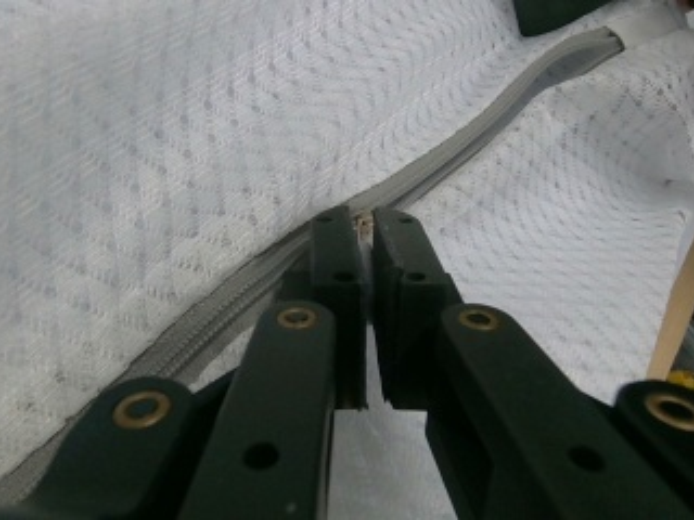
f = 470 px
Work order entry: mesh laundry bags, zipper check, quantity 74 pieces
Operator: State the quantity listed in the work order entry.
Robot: The listed quantity is 74 pieces.
Operator: distance from the surface at x=168, y=224 to the grey zipper at pixel x=476, y=139? I need it in meters. Round it.
Robot: 0.10 metres
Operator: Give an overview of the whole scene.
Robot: A dark two-fingered gripper reaches in from the bottom of the view, with its fingertips close together over a grey zipper. The zipper runs diagonally across white textured fabric. A dark object is partly visible at the top edge, and a tan strip and a bit of yellow show at the right edge.
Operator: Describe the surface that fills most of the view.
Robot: It is a white, textured mesh-like fabric with some folds in it.
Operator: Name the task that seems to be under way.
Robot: Working a zipper on fabric
